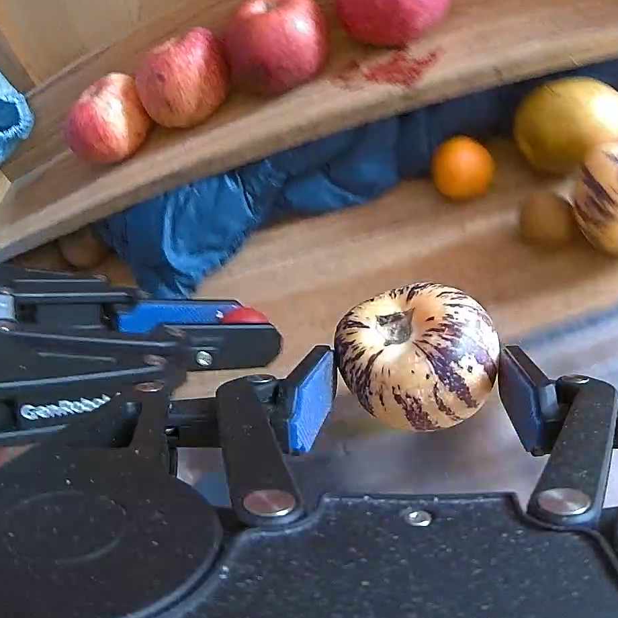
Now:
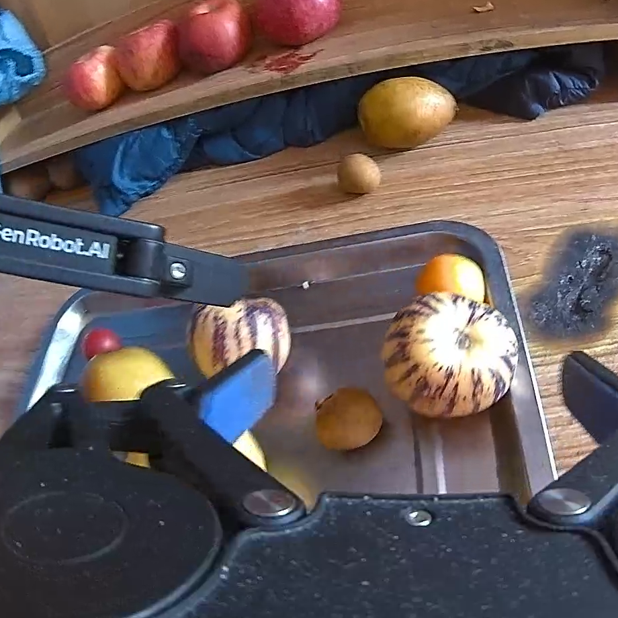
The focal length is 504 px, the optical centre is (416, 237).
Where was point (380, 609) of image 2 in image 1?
on the gripper
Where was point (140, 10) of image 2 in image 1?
[155, 21]
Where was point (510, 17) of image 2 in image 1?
out of view
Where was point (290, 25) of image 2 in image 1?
[396, 18]
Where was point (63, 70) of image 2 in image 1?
[58, 113]
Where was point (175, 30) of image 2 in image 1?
[219, 40]
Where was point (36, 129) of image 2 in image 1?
[34, 196]
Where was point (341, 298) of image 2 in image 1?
hidden
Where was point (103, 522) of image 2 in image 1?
on the gripper
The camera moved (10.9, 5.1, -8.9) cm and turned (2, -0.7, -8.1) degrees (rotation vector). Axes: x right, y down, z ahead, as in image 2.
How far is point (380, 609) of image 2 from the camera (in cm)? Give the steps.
Same point in image 1: it moves with the camera, so can't triangulate
Estimated depth ≈ 4.0 cm
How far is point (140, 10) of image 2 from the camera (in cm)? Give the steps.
Same point in image 1: (155, 21)
Lens distortion: too large to triangulate
Estimated depth ≈ 40.5 cm
